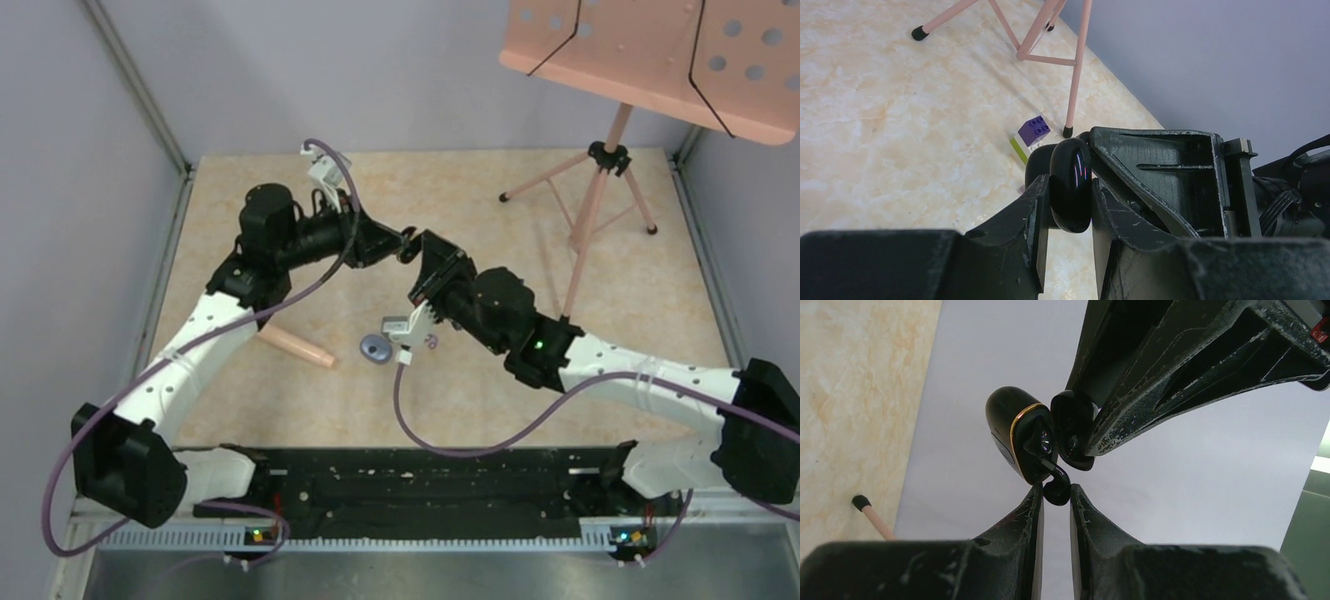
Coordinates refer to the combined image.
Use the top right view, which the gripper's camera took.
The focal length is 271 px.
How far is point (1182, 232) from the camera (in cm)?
16.0
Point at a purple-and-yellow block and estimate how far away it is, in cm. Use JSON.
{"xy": [1032, 134], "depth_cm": 43.0}
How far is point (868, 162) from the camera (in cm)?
35.8
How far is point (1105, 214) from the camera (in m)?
0.094
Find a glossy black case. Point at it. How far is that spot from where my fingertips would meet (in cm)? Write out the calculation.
Where the fingertips would meet: at (1069, 185), depth ≈ 14.9 cm
Glossy black case: at (1071, 181), depth ≈ 13.7 cm
Ahead = object depth - fingertip depth = 13.7 - 14.9 = -1.2 cm
Right of the fingertips ≈ 0.1 cm
Down from the fingertips ≈ -0.3 cm
Straight-line distance = √(ahead² + right² + down²) = √((-1.2)² + 0.1² + (-0.3)²) = 1.2 cm
